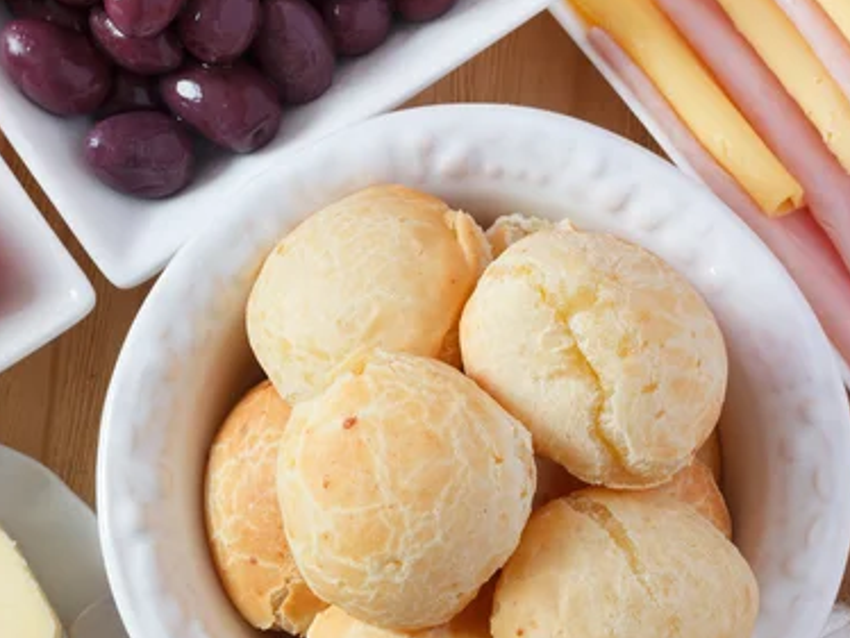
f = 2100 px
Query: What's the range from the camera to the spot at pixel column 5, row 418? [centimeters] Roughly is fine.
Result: 54
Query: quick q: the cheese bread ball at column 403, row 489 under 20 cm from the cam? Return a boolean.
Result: False
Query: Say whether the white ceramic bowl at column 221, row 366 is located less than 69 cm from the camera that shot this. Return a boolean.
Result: True
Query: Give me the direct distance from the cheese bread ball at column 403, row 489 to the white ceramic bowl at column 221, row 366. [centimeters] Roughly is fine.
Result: 8
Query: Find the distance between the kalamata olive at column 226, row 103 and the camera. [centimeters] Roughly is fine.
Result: 49
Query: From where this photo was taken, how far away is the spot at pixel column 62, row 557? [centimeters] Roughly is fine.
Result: 53
